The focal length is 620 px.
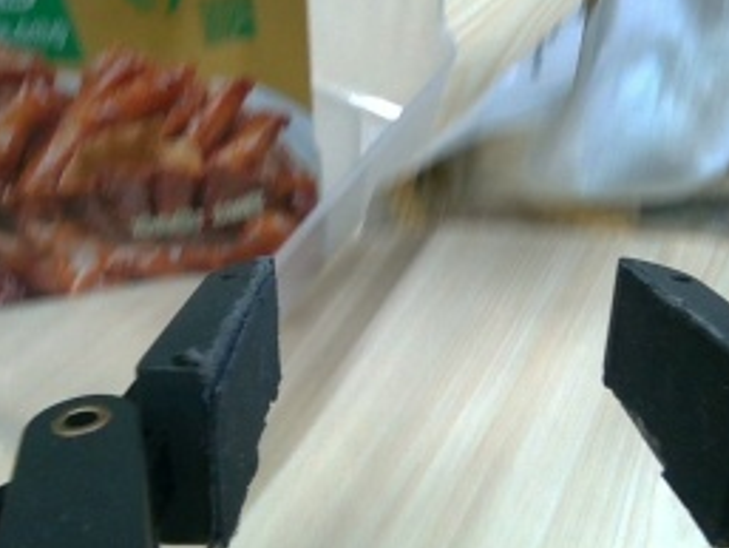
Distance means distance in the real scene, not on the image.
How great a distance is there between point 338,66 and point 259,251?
12.8 centimetres

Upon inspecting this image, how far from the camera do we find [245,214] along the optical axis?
0.21 metres

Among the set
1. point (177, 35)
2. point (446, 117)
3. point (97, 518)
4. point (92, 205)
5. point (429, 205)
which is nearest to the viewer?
point (97, 518)

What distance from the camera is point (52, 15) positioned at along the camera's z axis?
0.493 feet

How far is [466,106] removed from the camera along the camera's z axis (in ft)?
1.05

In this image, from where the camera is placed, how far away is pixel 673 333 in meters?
0.08

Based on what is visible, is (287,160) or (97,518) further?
(287,160)

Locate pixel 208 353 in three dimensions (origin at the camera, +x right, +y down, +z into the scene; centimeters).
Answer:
(-1.8, 0.9, 7.2)

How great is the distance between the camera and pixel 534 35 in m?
0.36

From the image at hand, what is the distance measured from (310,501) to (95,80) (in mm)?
137

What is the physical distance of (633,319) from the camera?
0.09 metres

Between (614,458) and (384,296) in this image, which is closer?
(614,458)

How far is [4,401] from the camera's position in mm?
208

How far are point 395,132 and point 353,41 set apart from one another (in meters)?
0.09

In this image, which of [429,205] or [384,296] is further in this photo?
[429,205]

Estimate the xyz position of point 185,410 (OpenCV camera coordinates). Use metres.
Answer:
(-0.020, 0.015, 0.070)

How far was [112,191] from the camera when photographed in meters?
0.19

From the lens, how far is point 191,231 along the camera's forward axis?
21.3 centimetres

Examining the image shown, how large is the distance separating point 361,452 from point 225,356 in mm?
139

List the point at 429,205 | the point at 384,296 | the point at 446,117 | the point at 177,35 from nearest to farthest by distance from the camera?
1. the point at 177,35
2. the point at 384,296
3. the point at 429,205
4. the point at 446,117

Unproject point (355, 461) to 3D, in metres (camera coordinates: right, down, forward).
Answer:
(-0.003, 0.061, 0.202)

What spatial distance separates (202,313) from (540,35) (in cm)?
34.3

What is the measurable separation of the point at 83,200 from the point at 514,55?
10.07 inches
